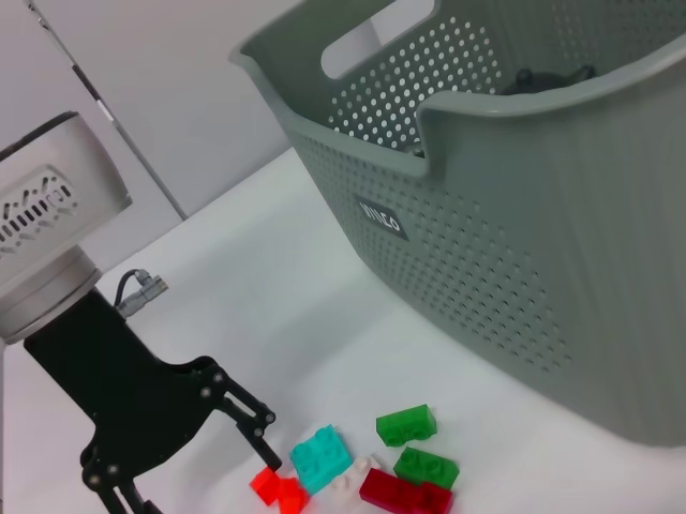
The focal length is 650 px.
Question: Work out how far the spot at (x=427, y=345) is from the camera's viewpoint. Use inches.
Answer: 17.0 inches

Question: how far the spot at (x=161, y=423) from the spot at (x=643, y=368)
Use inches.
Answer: 9.2 inches

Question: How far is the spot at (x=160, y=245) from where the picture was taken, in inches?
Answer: 30.1 inches

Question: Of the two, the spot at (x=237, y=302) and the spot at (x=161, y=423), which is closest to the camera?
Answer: The spot at (x=161, y=423)

